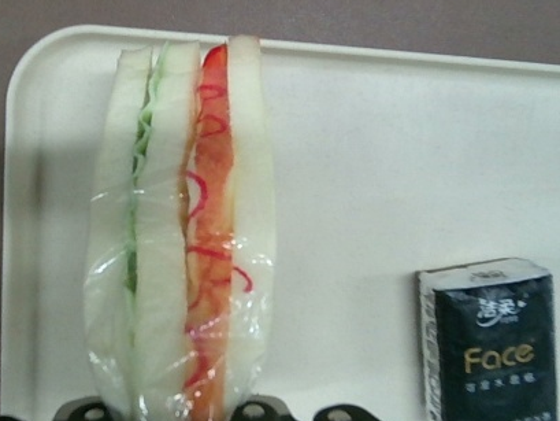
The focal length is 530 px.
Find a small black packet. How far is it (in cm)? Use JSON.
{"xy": [486, 311], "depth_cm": 23.1}
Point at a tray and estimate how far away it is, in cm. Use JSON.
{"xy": [421, 161], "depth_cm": 24.9}
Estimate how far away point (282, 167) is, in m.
0.242
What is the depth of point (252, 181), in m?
0.133
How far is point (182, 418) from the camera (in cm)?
11.1
